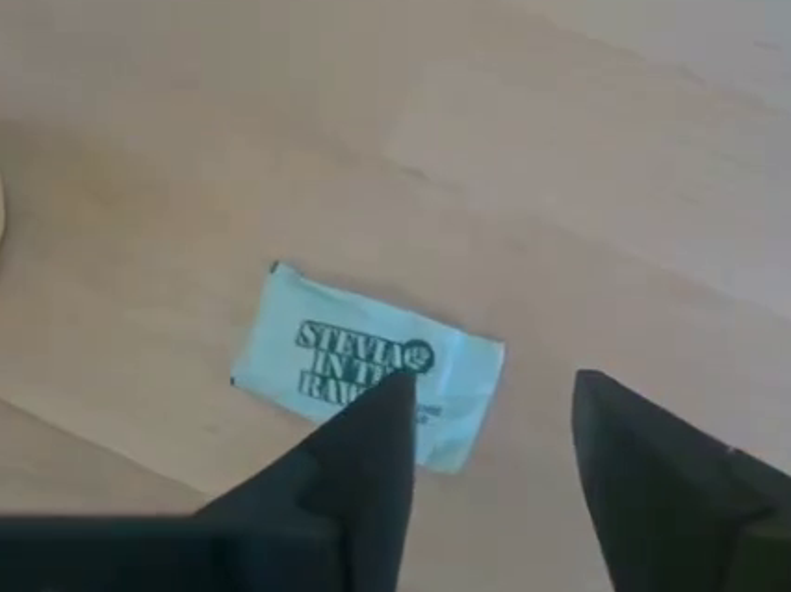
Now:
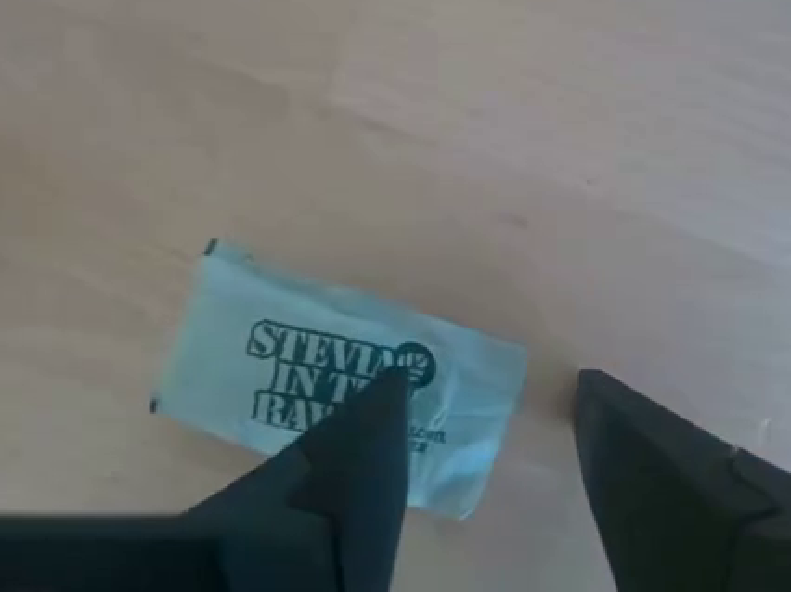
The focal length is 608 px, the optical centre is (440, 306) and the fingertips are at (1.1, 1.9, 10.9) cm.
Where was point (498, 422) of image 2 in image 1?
[482, 400]
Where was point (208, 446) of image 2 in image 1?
[271, 410]
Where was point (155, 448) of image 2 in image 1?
[236, 409]
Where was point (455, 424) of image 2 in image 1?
[449, 402]
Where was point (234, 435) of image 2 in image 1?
[287, 403]
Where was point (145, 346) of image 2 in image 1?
[229, 333]
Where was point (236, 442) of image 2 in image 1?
[289, 408]
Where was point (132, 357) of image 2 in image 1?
[220, 343]
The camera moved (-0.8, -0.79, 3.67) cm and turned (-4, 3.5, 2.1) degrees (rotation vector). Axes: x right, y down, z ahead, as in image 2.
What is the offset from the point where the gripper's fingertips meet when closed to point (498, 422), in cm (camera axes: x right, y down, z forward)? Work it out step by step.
Same point in image 1: (482, 400)
Lens distortion: small
Without the rotation = (482, 400) rotated by (4, -3.5, -2.1) degrees = (447, 356)
Shift in y = 356 - 422 = -66 px
Pixels from centre = 356 - 306 = 50 px
Depth = (focal length * move down - pixels from centre * move ahead) / shift = (608 * (-0.79) - 50 * 3.67) / (-66) = (-480.32 - 183.5) / (-66) = -663.82 / (-66) = 10.1 cm
Right of the camera = (x - centre x) * depth / focal length = (498 - 440) * 10.1 / 608 = 1.0 cm
Down from the camera = (y - centre y) * depth / focal length = (422 - 306) * 10.1 / 608 = 1.9 cm
From the fingertips = (right, down, depth) - fingertips = (1.0, 1.9, 10.1) - (1.1, 1.9, 10.9) = (-0.1, 0.0, -0.8) cm
Between the fingers? yes
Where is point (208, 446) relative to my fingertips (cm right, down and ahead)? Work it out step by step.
Same point in image 1: (271, 410)
Lens distortion: small
Without the rotation = (271, 410) rotated by (4, -3.5, -2.1) degrees = (235, 375)
Shift in y = 375 - 446 = -71 px
Pixels from centre = 375 - 306 = 69 px
Depth = (focal length * move down - pixels from centre * move ahead) / shift = (608 * (-0.79) - 69 * 3.67) / (-71) = (-480.32 - 253.23) / (-71) = -733.55 / (-71) = 10.3 cm
Right of the camera = (x - centre x) * depth / focal length = (208 - 440) * 10.3 / 608 = -3.9 cm
Down from the camera = (y - centre y) * depth / focal length = (446 - 306) * 10.3 / 608 = 2.4 cm
From the fingertips = (right, down, depth) - fingertips = (-3.9, 2.4, 10.3) - (1.1, 1.9, 10.9) = (-5.0, 0.5, -0.6) cm
Between the fingers? no
